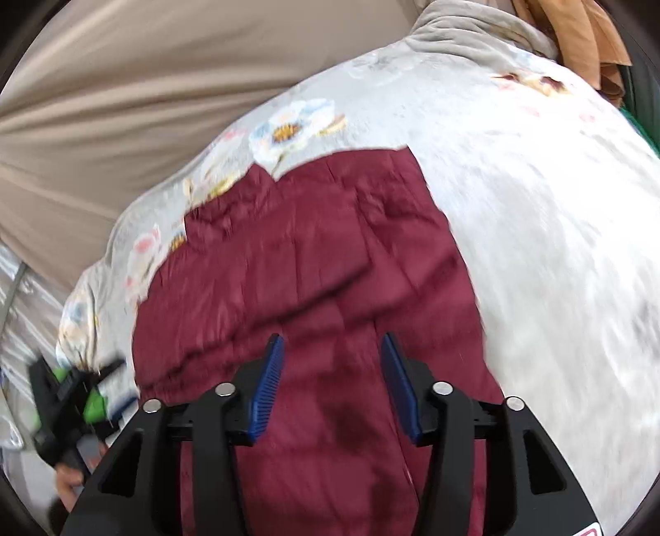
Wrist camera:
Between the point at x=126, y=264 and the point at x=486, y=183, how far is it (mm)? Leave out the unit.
802
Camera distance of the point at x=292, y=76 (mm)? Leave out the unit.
423
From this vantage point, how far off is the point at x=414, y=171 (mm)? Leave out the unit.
241
